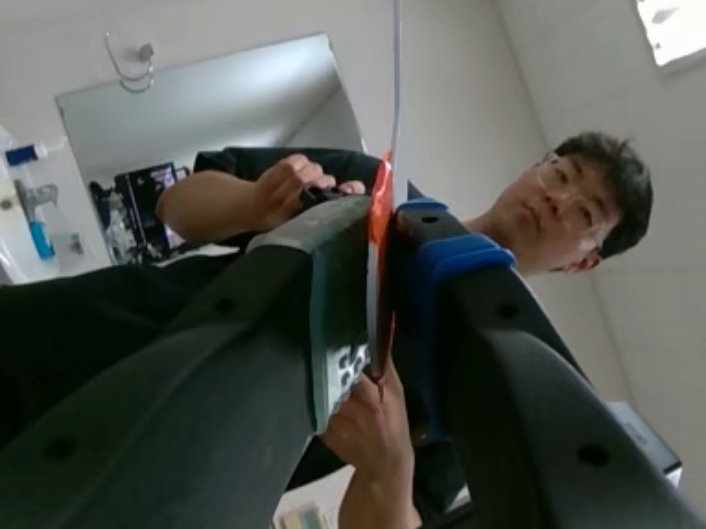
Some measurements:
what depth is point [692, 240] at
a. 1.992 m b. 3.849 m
a
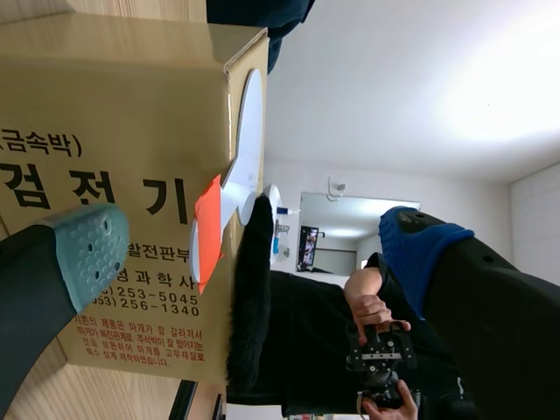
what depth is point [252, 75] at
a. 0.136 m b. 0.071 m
a
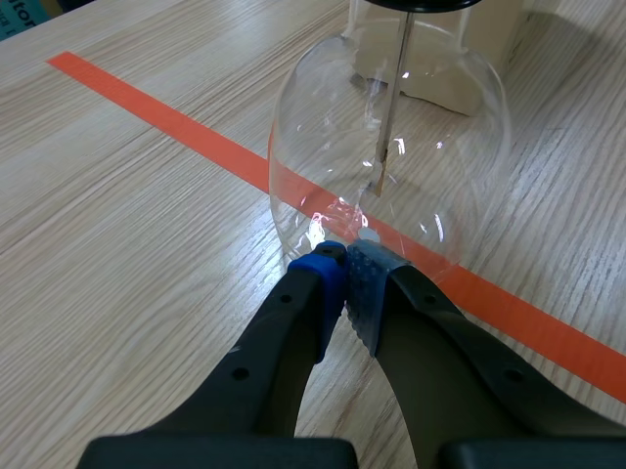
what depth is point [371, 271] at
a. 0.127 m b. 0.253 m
a
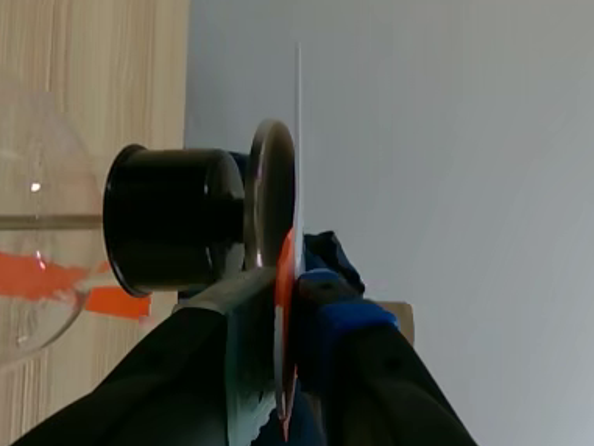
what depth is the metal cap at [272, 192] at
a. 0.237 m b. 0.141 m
b
